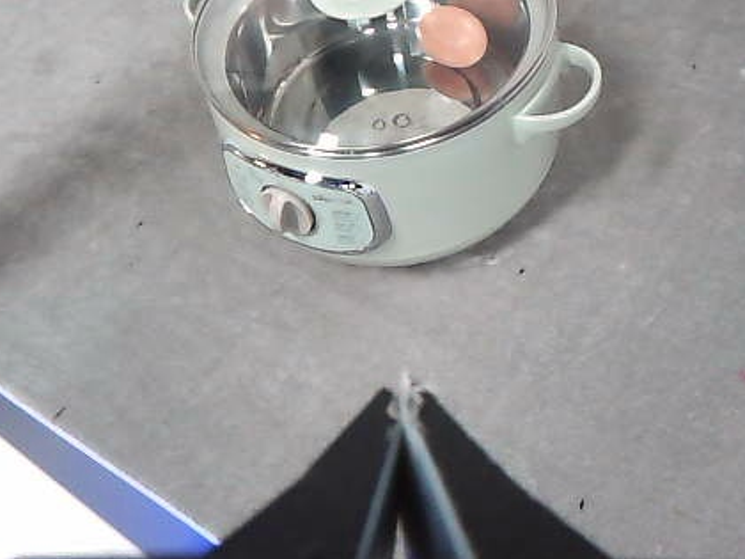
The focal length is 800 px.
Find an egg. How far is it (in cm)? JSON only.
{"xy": [454, 36], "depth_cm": 59.3}
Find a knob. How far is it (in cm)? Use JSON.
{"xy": [288, 213], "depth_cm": 50.9}
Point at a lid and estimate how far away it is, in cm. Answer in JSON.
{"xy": [407, 39], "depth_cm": 61.4}
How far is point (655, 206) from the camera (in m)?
0.57
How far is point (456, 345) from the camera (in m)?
0.53
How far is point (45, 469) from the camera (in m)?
0.52
